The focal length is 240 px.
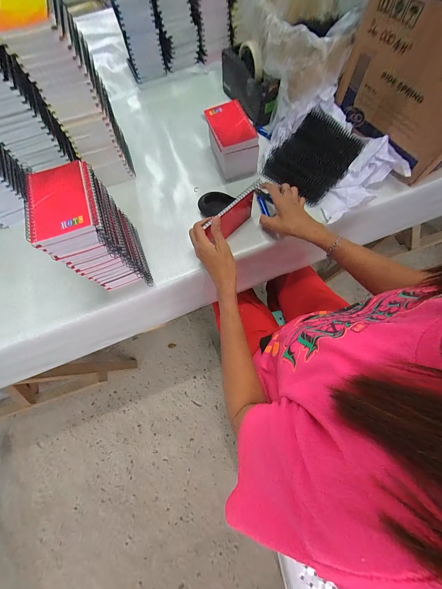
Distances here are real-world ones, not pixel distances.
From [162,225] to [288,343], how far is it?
0.38 meters

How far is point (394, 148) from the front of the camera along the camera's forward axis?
494mm

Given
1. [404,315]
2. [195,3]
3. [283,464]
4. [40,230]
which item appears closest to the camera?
[283,464]

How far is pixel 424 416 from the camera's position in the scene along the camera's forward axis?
142 millimetres

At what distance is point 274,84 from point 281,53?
0.167ft

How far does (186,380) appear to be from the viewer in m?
1.16

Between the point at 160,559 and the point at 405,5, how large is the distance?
1.64 meters

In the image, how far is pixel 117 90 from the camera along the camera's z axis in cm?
68.5

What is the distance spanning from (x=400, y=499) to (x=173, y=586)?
124.9 centimetres

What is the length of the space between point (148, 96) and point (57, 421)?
53.24 inches

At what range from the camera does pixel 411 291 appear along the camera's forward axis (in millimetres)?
306

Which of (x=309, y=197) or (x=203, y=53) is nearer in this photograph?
(x=309, y=197)

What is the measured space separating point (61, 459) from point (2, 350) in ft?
2.92

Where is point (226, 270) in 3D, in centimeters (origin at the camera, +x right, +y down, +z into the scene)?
(1.0, -4.2, 42.1)

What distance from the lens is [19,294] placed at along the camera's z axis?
499mm

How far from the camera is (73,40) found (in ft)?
1.23

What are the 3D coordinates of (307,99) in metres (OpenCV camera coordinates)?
(0.189, -0.426, 0.519)

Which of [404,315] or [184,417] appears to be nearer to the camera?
[404,315]

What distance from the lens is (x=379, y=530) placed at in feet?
0.38

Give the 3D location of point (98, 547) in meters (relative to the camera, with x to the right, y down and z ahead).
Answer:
(-0.478, 0.990, 0.933)

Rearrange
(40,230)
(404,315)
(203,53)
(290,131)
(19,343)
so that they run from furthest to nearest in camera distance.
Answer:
1. (203,53)
2. (290,131)
3. (19,343)
4. (40,230)
5. (404,315)

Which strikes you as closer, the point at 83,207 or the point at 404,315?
the point at 404,315

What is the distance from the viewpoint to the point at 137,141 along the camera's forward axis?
0.63 metres
